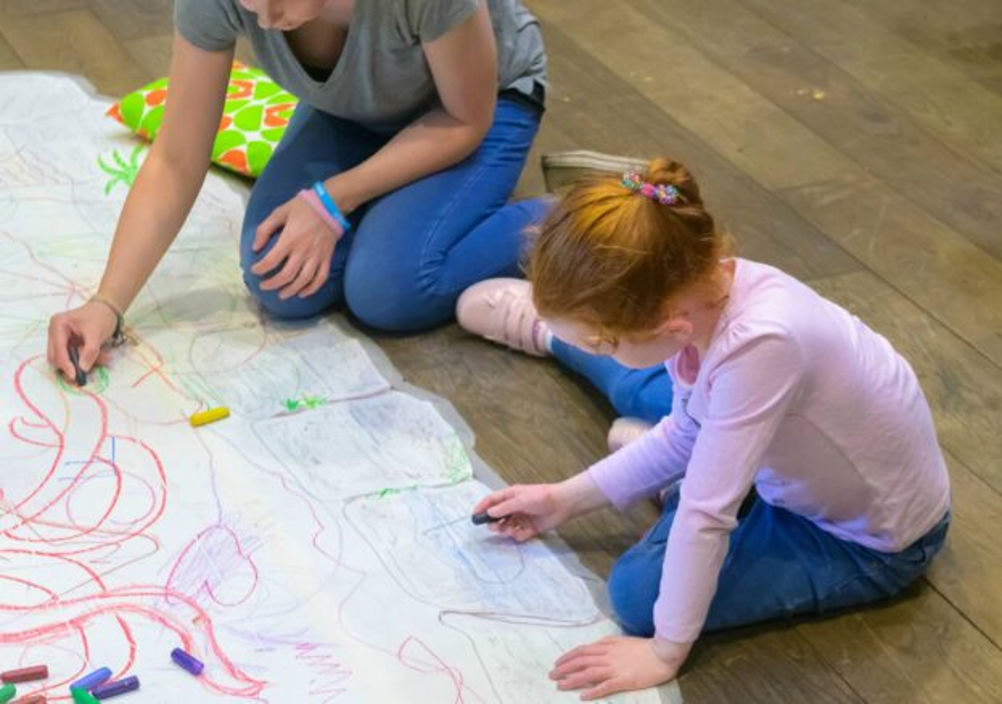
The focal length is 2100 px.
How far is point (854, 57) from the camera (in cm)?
516.5
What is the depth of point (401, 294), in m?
3.818
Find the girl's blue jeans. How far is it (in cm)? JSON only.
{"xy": [756, 544], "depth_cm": 321.6}
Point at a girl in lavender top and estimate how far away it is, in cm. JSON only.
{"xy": [729, 434], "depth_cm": 295.6}
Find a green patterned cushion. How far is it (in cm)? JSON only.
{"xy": [237, 124], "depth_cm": 438.5}
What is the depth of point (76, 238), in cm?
406.7
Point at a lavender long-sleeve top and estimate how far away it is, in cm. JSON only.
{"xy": [782, 436], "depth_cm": 307.0}
